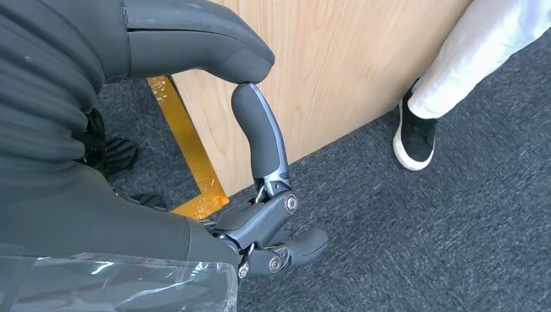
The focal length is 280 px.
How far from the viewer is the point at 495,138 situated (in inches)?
35.11

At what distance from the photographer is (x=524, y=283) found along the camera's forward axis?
0.74m

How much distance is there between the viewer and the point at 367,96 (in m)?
0.69

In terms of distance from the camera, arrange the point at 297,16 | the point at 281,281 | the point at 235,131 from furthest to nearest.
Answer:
the point at 281,281, the point at 235,131, the point at 297,16

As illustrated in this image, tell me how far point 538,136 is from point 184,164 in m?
1.12

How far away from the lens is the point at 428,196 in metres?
0.81

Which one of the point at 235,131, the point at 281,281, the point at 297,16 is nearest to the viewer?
the point at 297,16

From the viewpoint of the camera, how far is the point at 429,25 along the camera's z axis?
530mm

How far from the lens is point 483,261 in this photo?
29.73 inches

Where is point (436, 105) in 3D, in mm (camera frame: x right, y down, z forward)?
(396, -133, 680)

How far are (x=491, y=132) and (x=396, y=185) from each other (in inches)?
15.36

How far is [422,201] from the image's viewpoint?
80.9cm

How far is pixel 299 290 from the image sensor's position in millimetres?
714

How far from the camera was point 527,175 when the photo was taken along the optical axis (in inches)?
33.41

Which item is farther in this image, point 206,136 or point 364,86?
point 364,86

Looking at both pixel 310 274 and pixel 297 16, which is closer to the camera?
pixel 297 16

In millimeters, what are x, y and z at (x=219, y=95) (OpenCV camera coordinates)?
(-75, -87, 379)

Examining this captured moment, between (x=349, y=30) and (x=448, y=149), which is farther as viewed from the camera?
(x=448, y=149)

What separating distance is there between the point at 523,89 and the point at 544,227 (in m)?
0.48

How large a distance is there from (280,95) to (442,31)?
394 millimetres

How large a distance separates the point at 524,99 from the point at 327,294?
93.6 centimetres

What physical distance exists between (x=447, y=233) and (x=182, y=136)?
815mm

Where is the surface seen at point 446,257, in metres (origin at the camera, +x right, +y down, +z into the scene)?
(0.467, 0.267, 0.755)
